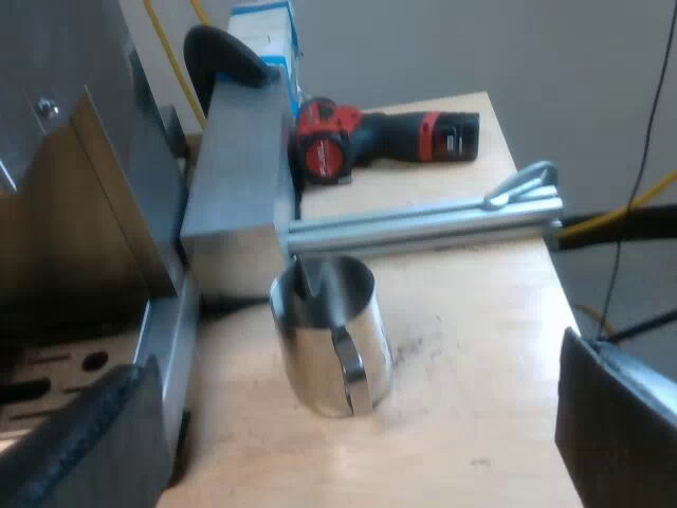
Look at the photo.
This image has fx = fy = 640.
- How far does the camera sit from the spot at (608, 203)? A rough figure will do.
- about 150 centimetres
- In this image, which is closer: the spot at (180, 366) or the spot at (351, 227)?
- the spot at (180, 366)
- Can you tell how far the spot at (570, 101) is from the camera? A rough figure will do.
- about 132 centimetres
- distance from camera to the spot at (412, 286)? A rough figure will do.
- about 55 centimetres
